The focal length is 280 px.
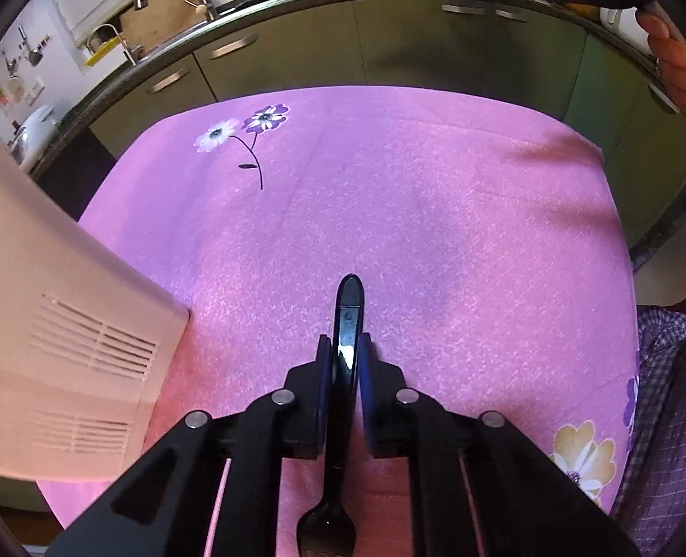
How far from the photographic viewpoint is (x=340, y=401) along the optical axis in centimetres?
11.4

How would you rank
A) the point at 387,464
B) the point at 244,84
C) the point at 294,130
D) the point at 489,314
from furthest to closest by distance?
the point at 244,84 > the point at 294,130 > the point at 489,314 > the point at 387,464

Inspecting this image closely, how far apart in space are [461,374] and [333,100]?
0.818 feet

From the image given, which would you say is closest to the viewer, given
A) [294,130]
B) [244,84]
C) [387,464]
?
[387,464]

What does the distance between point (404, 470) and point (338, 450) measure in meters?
0.031

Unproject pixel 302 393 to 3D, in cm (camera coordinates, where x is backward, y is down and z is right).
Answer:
(-8.2, 3.6, -1.3)

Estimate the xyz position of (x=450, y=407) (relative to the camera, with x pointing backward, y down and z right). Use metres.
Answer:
(-0.109, 0.058, 0.048)

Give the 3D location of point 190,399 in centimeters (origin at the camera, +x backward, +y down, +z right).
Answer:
(-12.9, 6.8, -8.6)

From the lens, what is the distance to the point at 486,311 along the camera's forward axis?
12.4 cm

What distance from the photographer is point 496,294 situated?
0.126m

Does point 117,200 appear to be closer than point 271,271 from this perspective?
No

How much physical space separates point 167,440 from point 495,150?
24.0 cm

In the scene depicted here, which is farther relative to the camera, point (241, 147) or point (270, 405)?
point (241, 147)

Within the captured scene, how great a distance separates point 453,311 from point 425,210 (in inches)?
2.46

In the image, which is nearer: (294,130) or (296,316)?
(296,316)

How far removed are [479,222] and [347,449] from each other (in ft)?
0.455

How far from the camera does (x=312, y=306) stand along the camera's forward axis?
14.1 cm

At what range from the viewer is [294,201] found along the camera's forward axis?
0.175m

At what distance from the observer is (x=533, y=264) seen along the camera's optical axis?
0.423 feet

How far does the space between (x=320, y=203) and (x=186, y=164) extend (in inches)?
6.52

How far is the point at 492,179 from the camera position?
0.157 metres

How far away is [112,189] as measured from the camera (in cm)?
25.5

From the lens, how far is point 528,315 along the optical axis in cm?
11.8
